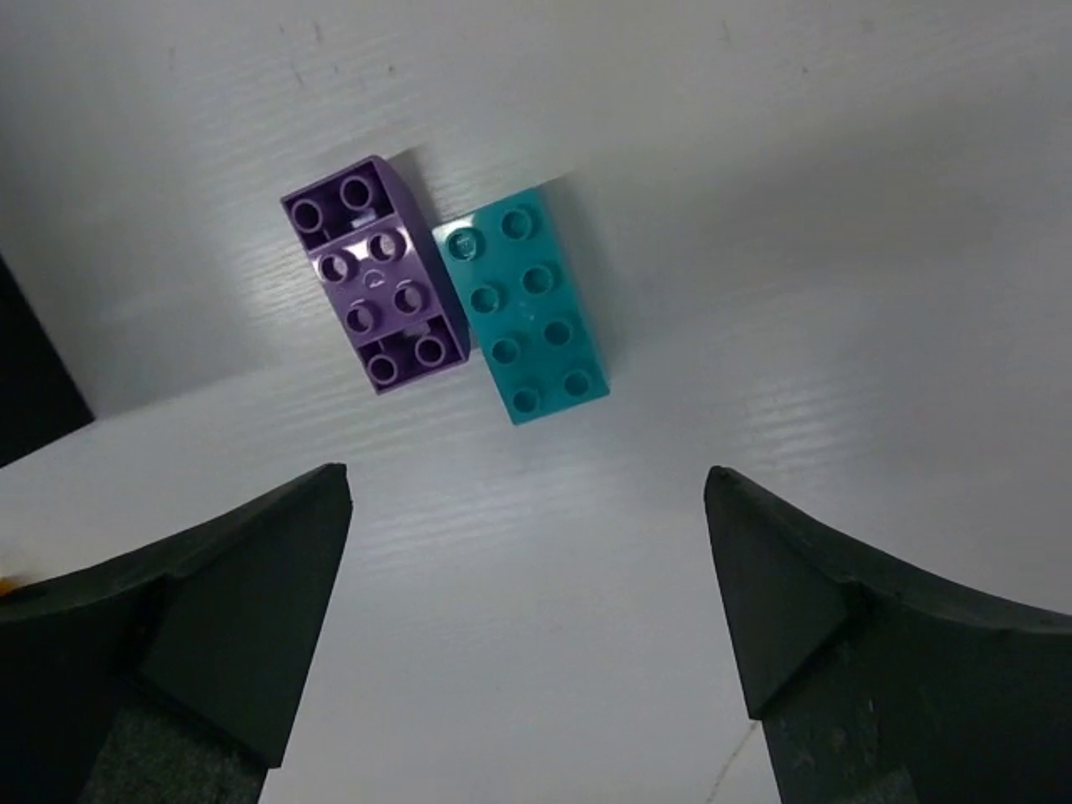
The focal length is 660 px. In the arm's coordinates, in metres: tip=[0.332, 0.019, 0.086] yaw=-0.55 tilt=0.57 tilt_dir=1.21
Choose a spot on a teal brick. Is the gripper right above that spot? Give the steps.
Teal brick: at (505, 258)
Where the gripper would land: (553, 408)
Error right in the picture ≈ -0.013 m
Error up in the picture ≈ 0.045 m
Picture right, in the arm's axes = (cos(yaw), sin(yaw)) = (cos(-0.55), sin(-0.55)) = (0.853, -0.523)
Picture up, in the arm's axes = (-sin(yaw), cos(yaw)) = (0.523, 0.853)
Move = error right × picture right + error up × picture up = -0.013 × (0.853, -0.523) + 0.045 × (0.523, 0.853) = (0.012, 0.045) m
New position = tip + move = (0.332, 0.019) + (0.012, 0.045) = (0.344, 0.064) m
Distance to move = √(0.012² + 0.045²) = 0.047 m
Lined up (within 0.02 m)? 0.047 ≥ 0.02, so no
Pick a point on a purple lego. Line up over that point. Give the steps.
Purple lego: at (359, 225)
Where the gripper would land: (553, 408)
Error right in the picture ≈ -0.056 m
Error up in the picture ≈ 0.053 m
Picture right, in the arm's axes = (cos(yaw), sin(yaw)) = (cos(-0.55), sin(-0.55)) = (0.853, -0.523)
Picture up, in the arm's axes = (-sin(yaw), cos(yaw)) = (0.523, 0.853)
Move = error right × picture right + error up × picture up = -0.056 × (0.853, -0.523) + 0.053 × (0.523, 0.853) = (-0.020, 0.074) m
New position = tip + move = (0.332, 0.019) + (-0.020, 0.074) = (0.312, 0.093) m
Distance to move = √((-0.020)² + 0.074²) = 0.077 m
Lined up to begin with (within 0.02 m)? 0.077 ≥ 0.02, so no
